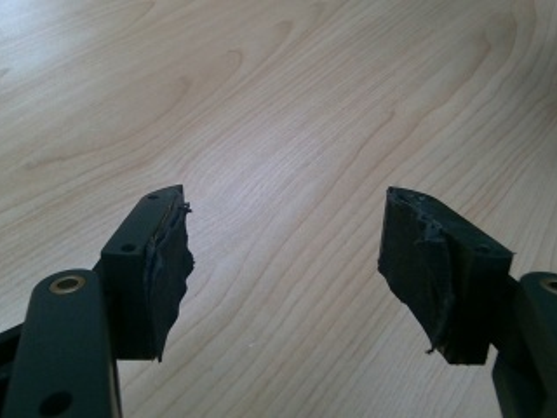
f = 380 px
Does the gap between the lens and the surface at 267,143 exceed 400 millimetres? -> Nope
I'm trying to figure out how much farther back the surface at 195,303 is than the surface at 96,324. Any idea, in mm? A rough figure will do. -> 105 millimetres
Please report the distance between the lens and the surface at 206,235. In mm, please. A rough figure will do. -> 178 millimetres
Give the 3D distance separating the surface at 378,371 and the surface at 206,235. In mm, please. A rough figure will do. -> 100 millimetres
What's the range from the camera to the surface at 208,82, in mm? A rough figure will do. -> 218 millimetres
